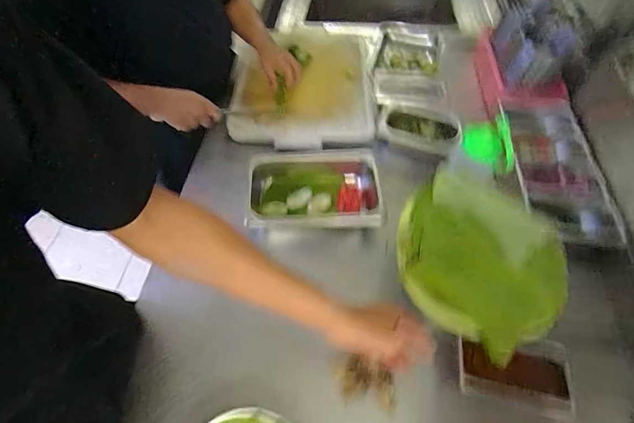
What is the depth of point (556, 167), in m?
0.63
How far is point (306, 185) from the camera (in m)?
0.68
